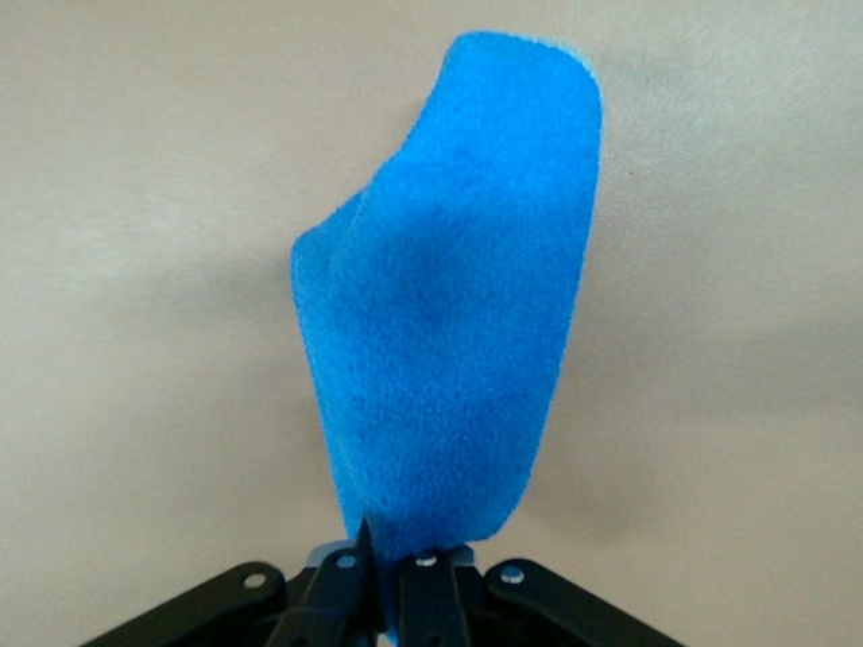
- What would a ruler say the blue cloth is, lengthwise?
- 14.1 cm
- For my lab report, what is the width of the blue cloth?
- 7.6 cm
- How far does the camera sit from the blue cloth?
- 12.2 cm
